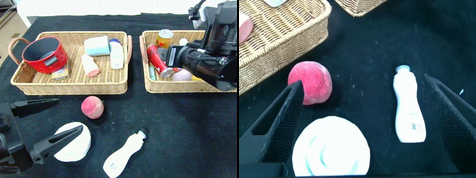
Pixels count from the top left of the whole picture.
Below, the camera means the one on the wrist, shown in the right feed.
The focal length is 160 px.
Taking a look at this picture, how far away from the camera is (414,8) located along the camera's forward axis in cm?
42.2

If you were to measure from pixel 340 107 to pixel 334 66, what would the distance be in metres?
0.08

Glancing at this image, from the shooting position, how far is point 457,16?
0.44 m

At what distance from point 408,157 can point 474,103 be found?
0.637 feet

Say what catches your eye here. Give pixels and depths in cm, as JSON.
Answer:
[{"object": "white disc", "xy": [330, 153], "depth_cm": 22.8}]

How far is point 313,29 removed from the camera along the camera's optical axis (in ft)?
0.90

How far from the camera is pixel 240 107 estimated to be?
243 millimetres

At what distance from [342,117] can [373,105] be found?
61 millimetres

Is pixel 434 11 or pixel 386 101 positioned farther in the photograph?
pixel 434 11

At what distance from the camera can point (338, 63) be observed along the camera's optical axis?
30.7 cm

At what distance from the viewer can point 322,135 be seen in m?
0.22

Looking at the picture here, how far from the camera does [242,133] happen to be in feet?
0.76

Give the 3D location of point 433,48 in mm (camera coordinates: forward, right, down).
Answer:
(378, 176, -95)

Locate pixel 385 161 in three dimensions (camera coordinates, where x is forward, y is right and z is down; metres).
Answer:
(0.255, 0.045, 0.116)

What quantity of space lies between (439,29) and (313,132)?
1.270 ft

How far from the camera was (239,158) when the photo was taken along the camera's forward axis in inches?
2.42

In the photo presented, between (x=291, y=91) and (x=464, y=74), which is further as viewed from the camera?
(x=464, y=74)

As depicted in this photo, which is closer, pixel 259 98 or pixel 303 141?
pixel 303 141
